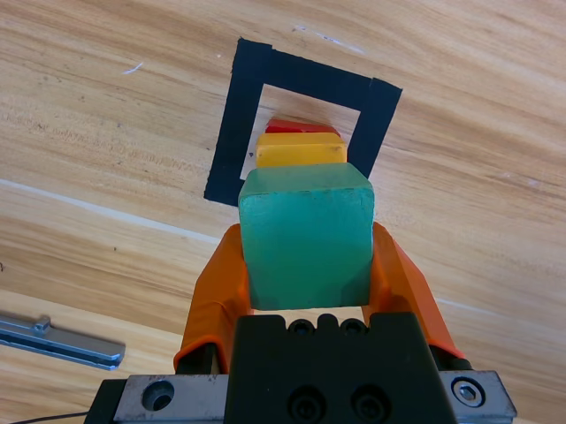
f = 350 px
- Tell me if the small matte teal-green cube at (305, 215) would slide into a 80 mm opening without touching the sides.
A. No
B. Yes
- B
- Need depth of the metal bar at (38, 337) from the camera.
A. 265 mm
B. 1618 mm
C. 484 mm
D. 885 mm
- A
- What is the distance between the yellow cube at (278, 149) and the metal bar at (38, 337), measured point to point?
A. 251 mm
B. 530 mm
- A
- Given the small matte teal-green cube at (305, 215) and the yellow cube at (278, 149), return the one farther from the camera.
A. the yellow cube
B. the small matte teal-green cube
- A
